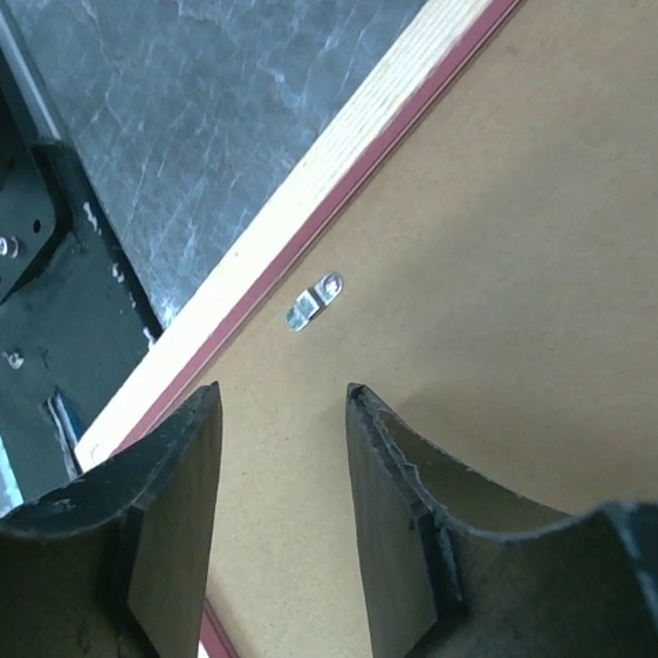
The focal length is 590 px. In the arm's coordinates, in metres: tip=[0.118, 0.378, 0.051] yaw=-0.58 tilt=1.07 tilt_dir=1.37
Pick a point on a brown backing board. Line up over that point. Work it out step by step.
Brown backing board: pixel (601, 246)
Spot straight below the gripper: (346, 392)
Gap right in the picture ~ 0.070 m
Gap up in the picture ~ 0.036 m
Picture right, in the arm's axes = (cos(yaw), sin(yaw)) = (cos(-0.58), sin(-0.58)) = (0.836, -0.548)
Picture up, in the arm's axes = (-sin(yaw), cos(yaw)) = (0.548, 0.836)
Move = gap right * picture right + gap up * picture up = 0.070 * (0.836, -0.548) + 0.036 * (0.548, 0.836) = (0.078, -0.008) m
Goal = tip + move = (0.118, 0.378) + (0.078, -0.008) = (0.196, 0.370) m
Distance to move = sqrt(0.078**2 + (-0.008)**2) = 0.078 m
Lined up already (within 0.02 m)? 0.078 >= 0.02, so no
